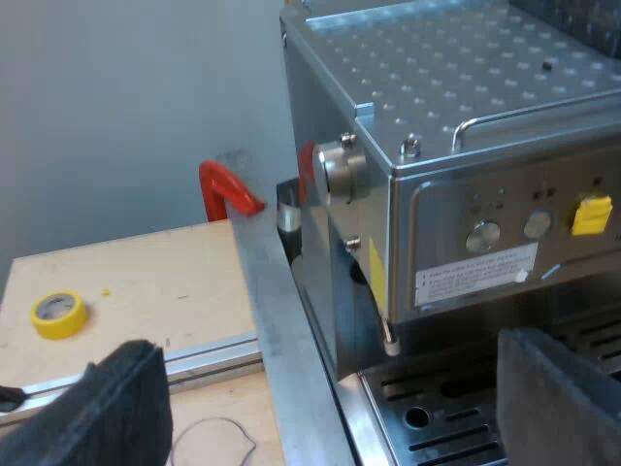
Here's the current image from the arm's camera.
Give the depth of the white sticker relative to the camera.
About 0.304 m
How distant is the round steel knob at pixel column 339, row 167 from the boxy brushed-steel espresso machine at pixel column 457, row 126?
About 0.072 m
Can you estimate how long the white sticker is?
About 0.063 m
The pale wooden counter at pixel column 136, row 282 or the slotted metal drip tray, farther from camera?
The pale wooden counter
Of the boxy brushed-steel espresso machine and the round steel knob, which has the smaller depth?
The boxy brushed-steel espresso machine
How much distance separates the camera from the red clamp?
About 0.724 m
